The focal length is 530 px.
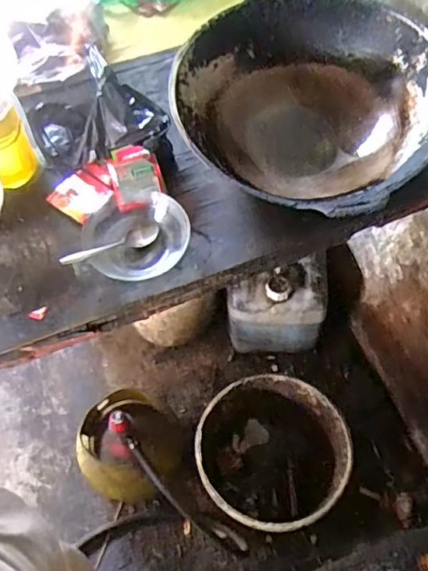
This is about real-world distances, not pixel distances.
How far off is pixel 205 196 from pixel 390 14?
1.414 ft

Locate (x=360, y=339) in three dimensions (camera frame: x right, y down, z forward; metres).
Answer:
(0.410, 0.154, 1.482)

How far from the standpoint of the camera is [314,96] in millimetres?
960

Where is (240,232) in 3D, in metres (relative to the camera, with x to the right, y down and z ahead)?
(0.042, -0.082, 0.844)

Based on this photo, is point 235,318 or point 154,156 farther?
point 235,318

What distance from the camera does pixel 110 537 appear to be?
1288 millimetres

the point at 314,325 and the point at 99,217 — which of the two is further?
the point at 314,325

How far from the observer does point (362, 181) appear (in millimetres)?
864

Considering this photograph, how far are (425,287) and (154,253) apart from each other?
0.621 m

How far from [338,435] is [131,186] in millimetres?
666

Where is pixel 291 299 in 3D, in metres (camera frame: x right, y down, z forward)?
(0.187, 0.035, 1.273)

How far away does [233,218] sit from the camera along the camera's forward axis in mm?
858

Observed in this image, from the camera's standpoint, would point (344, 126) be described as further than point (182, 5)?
No

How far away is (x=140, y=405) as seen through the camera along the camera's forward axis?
1230 mm

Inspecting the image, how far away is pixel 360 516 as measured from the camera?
4.528 feet

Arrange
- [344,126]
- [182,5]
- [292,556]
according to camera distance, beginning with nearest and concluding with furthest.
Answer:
[344,126] < [182,5] < [292,556]

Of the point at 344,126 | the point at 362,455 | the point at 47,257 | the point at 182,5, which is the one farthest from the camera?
the point at 362,455

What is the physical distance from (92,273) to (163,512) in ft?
2.536

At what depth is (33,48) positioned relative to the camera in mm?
965

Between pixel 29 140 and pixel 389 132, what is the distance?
0.562 m

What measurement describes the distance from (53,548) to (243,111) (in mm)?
726

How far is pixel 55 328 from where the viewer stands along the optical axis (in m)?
0.768

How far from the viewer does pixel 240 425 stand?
136.5 centimetres
